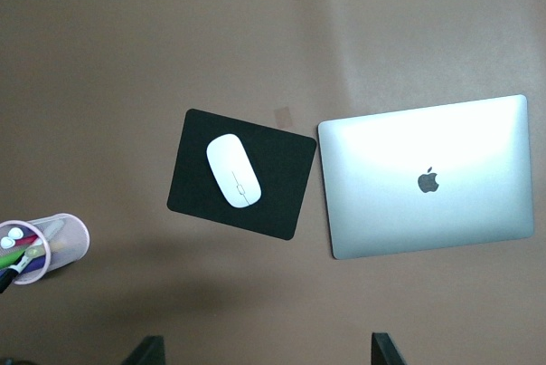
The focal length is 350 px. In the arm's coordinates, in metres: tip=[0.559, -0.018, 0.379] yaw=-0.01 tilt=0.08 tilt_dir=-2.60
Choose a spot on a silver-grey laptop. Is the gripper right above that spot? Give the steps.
Silver-grey laptop: pixel (428, 177)
Going straight down, the gripper lands at: (303, 216)
Gap right in the picture ≈ 0.187 m
Gap up in the picture ≈ 0.056 m
Picture right, in the arm's axes = (cos(yaw), sin(yaw)) = (cos(-0.01), sin(-0.01)) = (1.000, -0.010)
Picture up, in the arm's axes = (-sin(yaw), cos(yaw)) = (0.010, 1.000)
Move = gap right × picture right + gap up × picture up = 0.187 × (1.000, -0.010) + 0.056 × (0.010, 1.000) = (0.188, 0.054) m
Goal = tip + move = (0.559, -0.018) + (0.188, 0.054) = (0.747, 0.036) m
Distance to move = √(0.188² + 0.054²) = 0.196 m
Lined up (within 0.02 m)? 0.196 ≥ 0.02, so no
